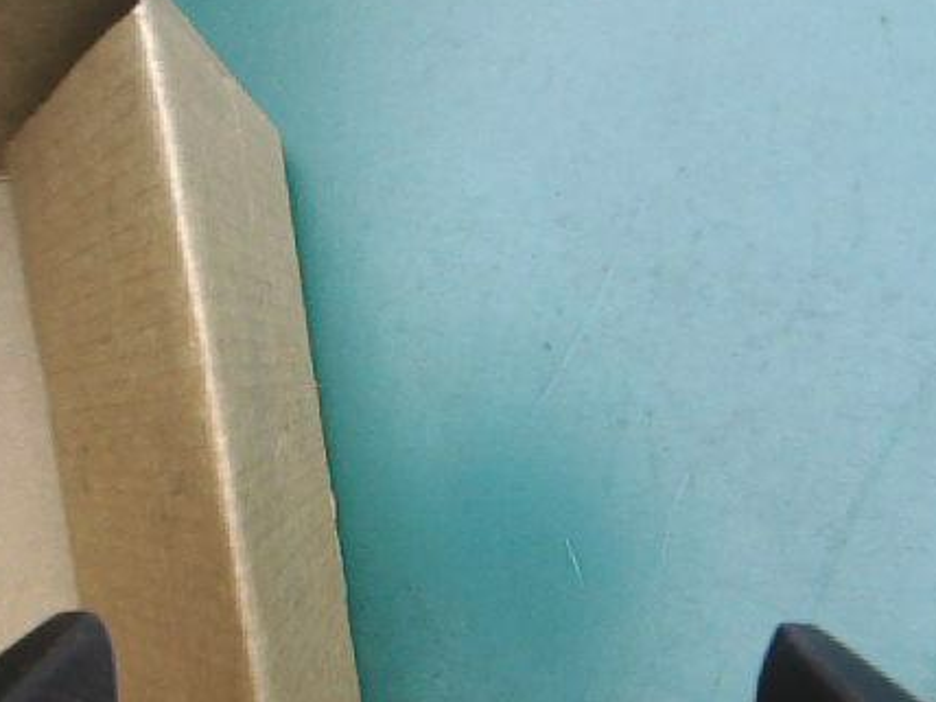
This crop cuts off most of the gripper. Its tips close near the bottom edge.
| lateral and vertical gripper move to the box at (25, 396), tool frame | 0.108 meters left and 0.025 meters down |
